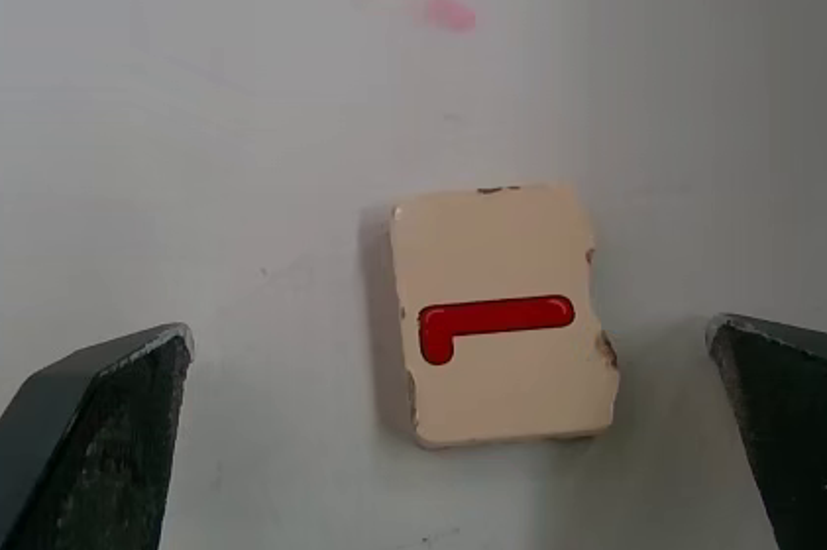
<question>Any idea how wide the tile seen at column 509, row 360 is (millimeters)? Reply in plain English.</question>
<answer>To grasp the tile seen at column 509, row 360, the gripper must open about 25 mm.</answer>
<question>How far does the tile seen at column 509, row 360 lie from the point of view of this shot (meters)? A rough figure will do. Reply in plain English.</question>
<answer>The camera is separated from the tile seen at column 509, row 360 by 0.10 m.</answer>
